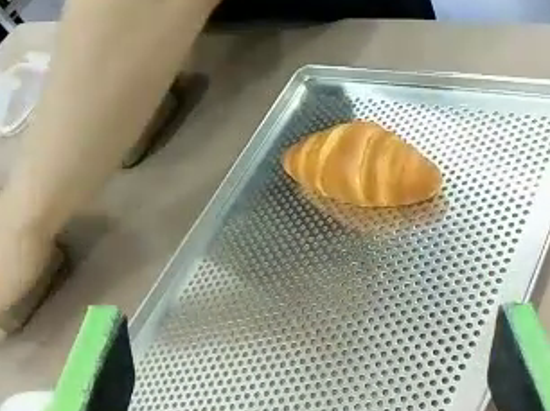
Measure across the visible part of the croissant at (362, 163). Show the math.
Actual size ≈ 6.5 cm
Endpoints: (362, 122), (362, 205)
Apparent size = 205 - 122 = 83 px
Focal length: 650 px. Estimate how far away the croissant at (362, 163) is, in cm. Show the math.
Distance = focal length · actual size / apparent size = 650 · 6.5 / 83 = 50.9 cm
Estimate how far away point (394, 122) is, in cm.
56.5
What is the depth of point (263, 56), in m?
0.727
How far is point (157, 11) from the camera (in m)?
0.448
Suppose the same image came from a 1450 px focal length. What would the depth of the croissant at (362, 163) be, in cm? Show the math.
Distance = focal length · actual size / apparent size = 1450 · 6.5 / 83 = 113.6 cm
